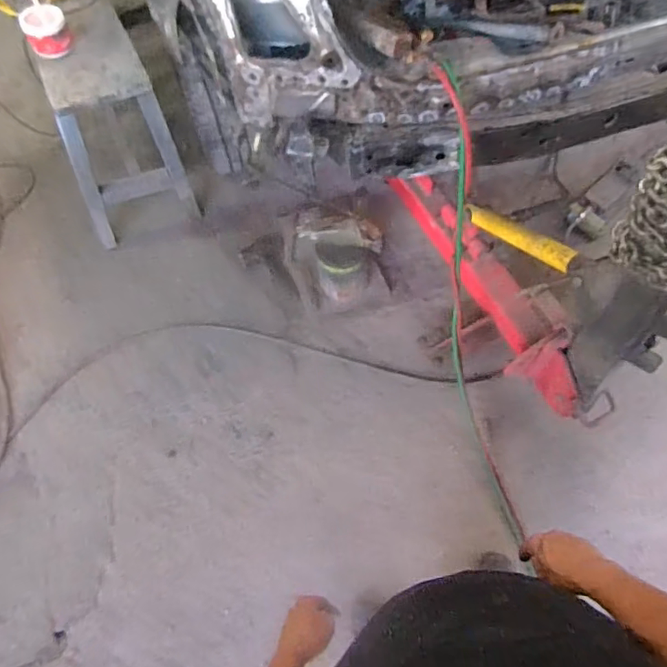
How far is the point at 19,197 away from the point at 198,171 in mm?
646

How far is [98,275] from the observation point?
171.8 centimetres

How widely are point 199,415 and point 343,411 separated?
0.432 m

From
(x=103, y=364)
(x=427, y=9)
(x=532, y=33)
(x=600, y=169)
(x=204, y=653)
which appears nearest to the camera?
(x=532, y=33)

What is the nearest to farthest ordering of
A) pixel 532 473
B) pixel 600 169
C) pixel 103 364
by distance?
pixel 532 473 → pixel 103 364 → pixel 600 169

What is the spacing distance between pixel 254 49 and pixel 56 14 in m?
0.621

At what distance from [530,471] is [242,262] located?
109.9 centimetres

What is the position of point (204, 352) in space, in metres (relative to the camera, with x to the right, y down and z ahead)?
(-0.401, 0.059, 1.610)

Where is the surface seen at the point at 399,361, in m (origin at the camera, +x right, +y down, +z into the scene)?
(0.201, 0.085, 1.571)

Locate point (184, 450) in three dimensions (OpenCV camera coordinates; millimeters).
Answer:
(-437, 343, 1512)

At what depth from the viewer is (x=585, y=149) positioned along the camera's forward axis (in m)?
1.833

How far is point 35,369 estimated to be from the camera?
1601 millimetres

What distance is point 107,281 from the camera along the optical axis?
1.711 meters

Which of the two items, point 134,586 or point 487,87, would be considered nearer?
point 487,87

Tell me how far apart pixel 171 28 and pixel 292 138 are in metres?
0.395

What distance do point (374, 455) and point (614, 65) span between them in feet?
3.650

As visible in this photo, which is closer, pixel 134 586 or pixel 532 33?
pixel 532 33

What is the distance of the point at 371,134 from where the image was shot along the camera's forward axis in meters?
1.103

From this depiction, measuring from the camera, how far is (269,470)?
1.507m

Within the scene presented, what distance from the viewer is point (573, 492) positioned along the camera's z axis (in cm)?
139.8

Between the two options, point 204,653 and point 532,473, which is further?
point 532,473

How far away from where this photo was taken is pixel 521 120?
109.6 centimetres

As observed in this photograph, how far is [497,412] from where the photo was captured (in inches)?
61.17
